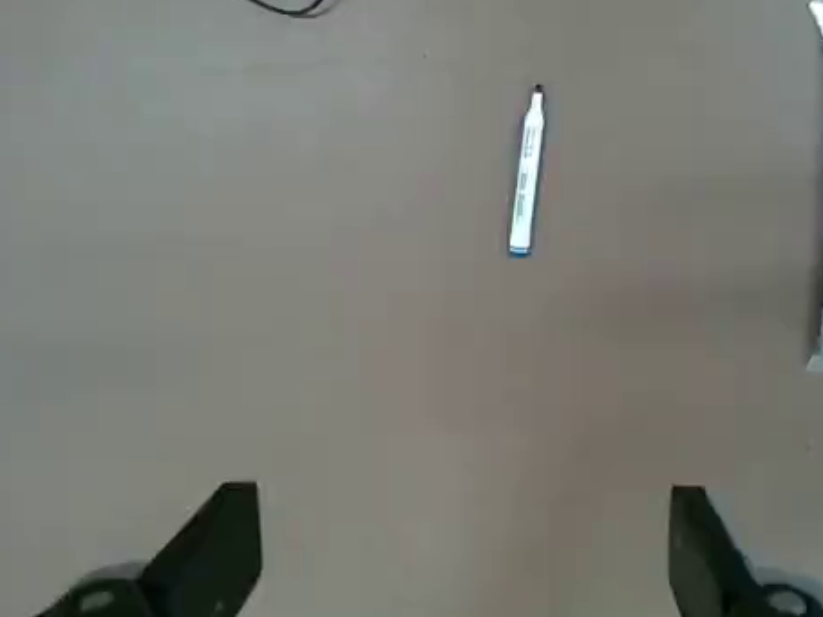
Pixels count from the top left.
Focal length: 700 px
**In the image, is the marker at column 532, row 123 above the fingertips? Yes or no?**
Yes.

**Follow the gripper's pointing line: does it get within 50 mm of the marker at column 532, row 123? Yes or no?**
no

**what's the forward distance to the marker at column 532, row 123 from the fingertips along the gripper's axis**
The marker at column 532, row 123: 420 mm.

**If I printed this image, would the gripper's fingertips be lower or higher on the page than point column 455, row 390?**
In the image, the gripper's fingertips appear lower than point column 455, row 390.

